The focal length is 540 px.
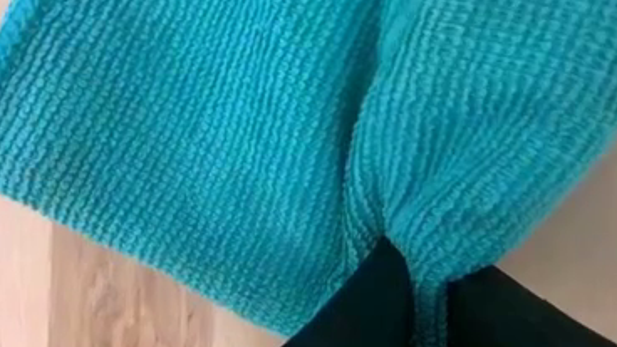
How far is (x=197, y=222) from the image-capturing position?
110 millimetres

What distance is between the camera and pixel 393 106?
93 mm

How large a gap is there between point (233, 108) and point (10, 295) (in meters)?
0.09

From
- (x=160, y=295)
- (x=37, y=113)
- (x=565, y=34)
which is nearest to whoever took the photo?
(x=565, y=34)

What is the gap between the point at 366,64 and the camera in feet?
0.33

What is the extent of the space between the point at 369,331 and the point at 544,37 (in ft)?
0.18

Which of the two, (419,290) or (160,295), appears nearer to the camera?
(419,290)

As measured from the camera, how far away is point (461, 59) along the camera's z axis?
8.8 cm

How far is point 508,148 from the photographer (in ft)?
0.29

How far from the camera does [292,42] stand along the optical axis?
10.0 centimetres

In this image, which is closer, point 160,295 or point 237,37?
point 237,37

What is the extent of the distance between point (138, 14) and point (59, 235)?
6.1 centimetres

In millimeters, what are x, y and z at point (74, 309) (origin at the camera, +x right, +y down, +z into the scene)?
(-57, 33, 139)

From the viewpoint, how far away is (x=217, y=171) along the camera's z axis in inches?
4.25

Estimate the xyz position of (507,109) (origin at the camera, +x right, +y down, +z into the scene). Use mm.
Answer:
(33, -11, 88)

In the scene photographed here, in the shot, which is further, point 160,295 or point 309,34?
point 160,295

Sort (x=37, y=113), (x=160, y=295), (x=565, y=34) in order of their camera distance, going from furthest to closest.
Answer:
(x=160, y=295), (x=37, y=113), (x=565, y=34)

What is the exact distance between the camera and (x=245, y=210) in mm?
107

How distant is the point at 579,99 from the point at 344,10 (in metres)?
0.04

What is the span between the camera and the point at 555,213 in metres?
0.10

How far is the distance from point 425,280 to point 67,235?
0.09m

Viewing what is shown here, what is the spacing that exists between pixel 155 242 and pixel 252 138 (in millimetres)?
29

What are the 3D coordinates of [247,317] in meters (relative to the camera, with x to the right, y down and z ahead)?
(-0.012, 0.029, 0.113)
